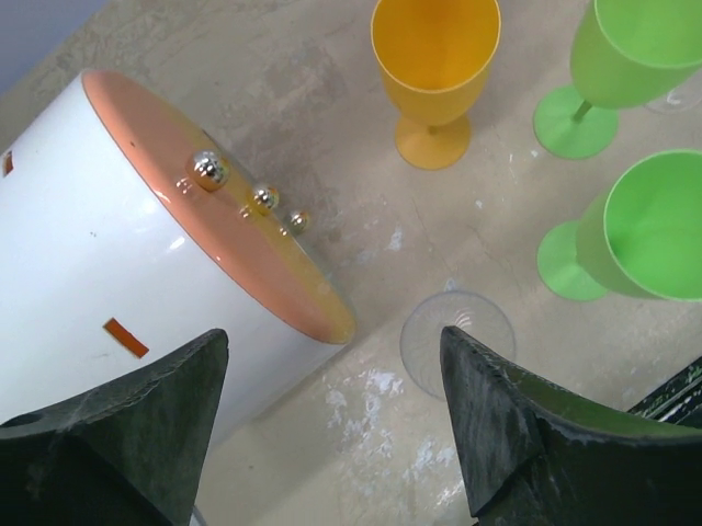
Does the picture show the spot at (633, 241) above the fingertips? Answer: Yes.
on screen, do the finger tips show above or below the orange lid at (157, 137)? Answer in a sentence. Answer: The finger tips appear below the orange lid at (157, 137) in the picture.
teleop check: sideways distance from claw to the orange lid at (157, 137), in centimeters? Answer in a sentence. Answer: In the left-right direction, the orange lid at (157, 137) is displaced from the claw by 9.5 centimeters left.
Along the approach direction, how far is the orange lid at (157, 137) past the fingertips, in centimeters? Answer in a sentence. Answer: In the pointing direction, the distance still to close between the jaws and the orange lid at (157, 137) is 11.8 centimeters.
